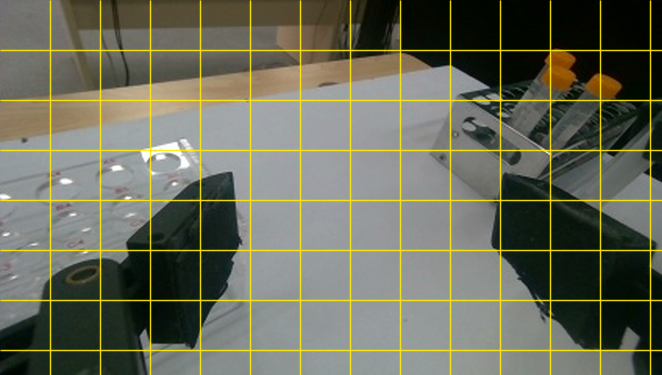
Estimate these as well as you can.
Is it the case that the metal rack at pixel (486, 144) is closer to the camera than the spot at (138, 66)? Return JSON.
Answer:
{"answer": true}
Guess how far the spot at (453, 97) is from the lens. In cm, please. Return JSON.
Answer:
{"answer_cm": 50.1}
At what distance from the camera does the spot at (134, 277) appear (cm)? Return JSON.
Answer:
{"answer_cm": 6.6}
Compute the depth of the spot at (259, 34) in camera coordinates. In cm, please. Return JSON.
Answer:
{"answer_cm": 235.3}
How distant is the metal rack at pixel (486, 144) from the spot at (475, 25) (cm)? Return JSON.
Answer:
{"answer_cm": 101.6}
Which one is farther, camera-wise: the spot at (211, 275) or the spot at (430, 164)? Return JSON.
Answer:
{"answer": "spot at (430, 164)"}
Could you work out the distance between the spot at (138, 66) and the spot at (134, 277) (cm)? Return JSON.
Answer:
{"answer_cm": 202.1}
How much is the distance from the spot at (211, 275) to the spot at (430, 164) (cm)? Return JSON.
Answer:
{"answer_cm": 31.6}
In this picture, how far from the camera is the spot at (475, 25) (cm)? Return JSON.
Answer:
{"answer_cm": 113.8}
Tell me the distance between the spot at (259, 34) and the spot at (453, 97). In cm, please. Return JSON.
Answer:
{"answer_cm": 217.8}
